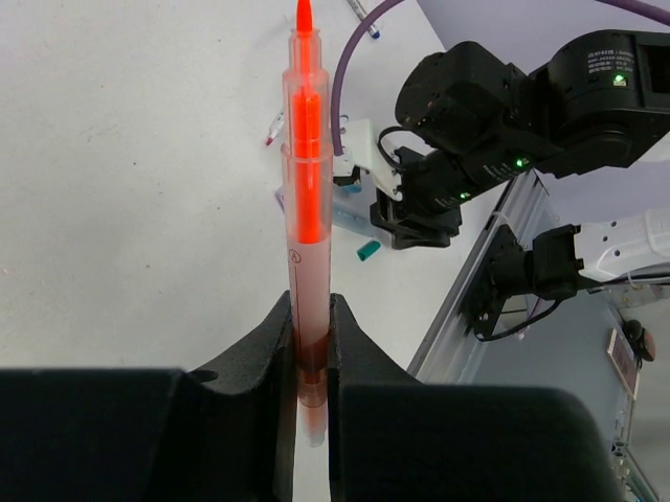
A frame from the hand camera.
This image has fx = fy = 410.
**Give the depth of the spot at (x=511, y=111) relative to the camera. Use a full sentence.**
The photo places the spot at (x=511, y=111) at a depth of 0.276 metres.

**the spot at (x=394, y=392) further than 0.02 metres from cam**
Yes.

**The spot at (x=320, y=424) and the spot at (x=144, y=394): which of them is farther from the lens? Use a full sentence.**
Given the spot at (x=320, y=424) and the spot at (x=144, y=394), the farther one from the lens is the spot at (x=320, y=424).

